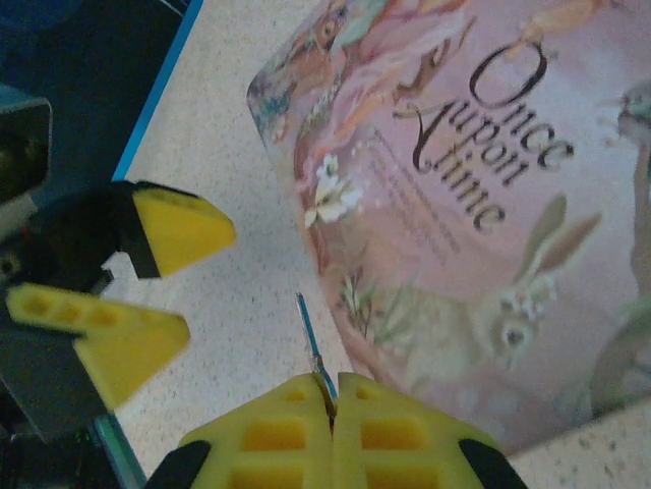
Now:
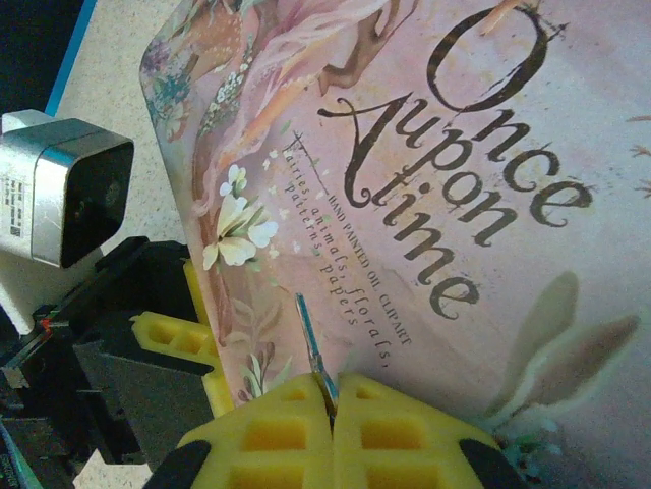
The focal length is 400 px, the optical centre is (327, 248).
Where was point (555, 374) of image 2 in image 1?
[554, 254]
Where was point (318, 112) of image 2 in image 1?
[393, 115]
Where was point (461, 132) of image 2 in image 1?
[492, 120]
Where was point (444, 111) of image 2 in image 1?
[481, 108]
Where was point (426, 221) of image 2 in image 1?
[470, 176]
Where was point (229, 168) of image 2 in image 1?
[324, 157]
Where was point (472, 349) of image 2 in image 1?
[501, 248]
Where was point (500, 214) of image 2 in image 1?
[518, 166]
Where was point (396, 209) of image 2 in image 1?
[449, 171]
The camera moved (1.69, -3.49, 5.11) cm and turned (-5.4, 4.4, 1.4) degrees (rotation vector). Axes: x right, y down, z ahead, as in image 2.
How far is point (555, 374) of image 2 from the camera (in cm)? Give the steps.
Match in image 1: (554, 254)
Lens distortion: small
Without the rotation = (554, 254) rotated by (5.4, -4.4, -1.4) degrees = (515, 212)
Disparity in y = 212 - 374 = -162 px
Pixels from centre = 212 - 248 = -36 px
Depth = (focal length * move down - pixels from centre * move ahead) / disparity = (400 * (-3.49) - (-36) * 5.11) / (-162) = (-1396 - (-183.96)) / (-162) = -1212.04 / (-162) = 7.5 cm
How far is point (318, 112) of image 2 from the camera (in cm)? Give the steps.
Match in image 1: (393, 115)
Lens distortion: small
Without the rotation = (393, 115) rotated by (5.4, -4.4, -1.4) degrees = (360, 72)
Disparity in x = 360 - 318 = 42 px
Pixels from centre = 360 - 327 = 33 px
Depth = (focal length * move right - pixels from centre * move ahead) / disparity = (400 * 1.69 - 33 * 5.11) / 42 = (676 - 168.63) / 42 = 507.37 / 42 = 12.1 cm
